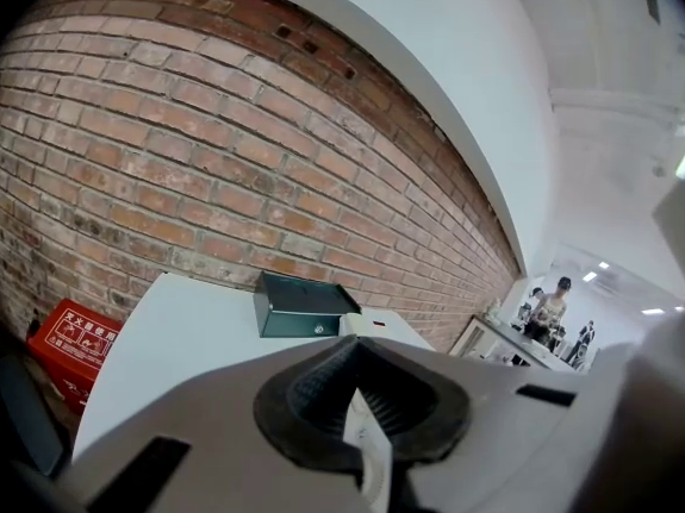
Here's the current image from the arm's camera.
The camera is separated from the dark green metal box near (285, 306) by 13.4 inches.
